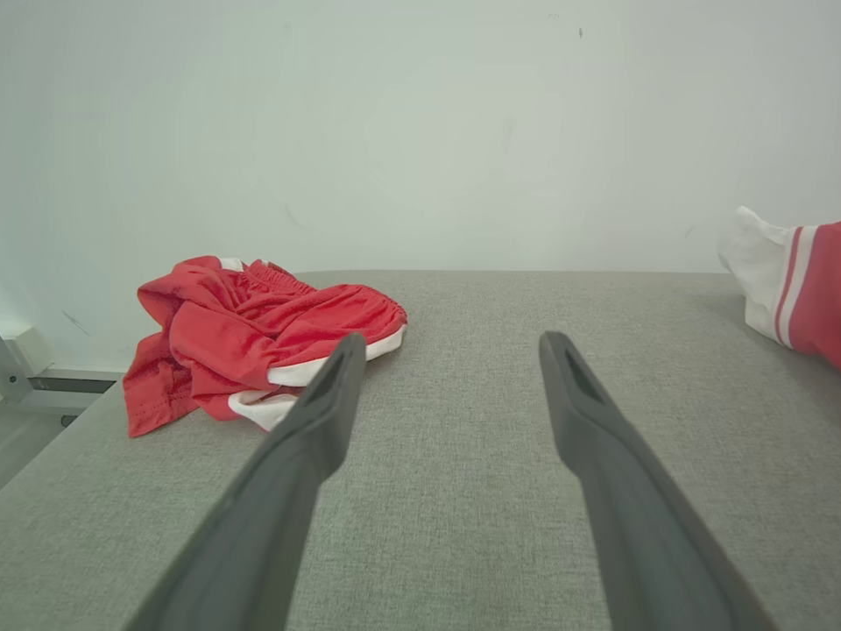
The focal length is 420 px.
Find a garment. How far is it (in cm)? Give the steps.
Pixel: (246, 340)
Edges: (136, 348), (402, 334)
Size in the image = √((402 − 136)² + (348 − 334)²) = 266 px
Real size ≈ 19.4 cm
Distance from the camera = focal length × real size / size in the image = 420 × 19.4 / 266 = 30.6 cm
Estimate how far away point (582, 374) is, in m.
0.098
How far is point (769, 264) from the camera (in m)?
0.317
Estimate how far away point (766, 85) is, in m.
0.519
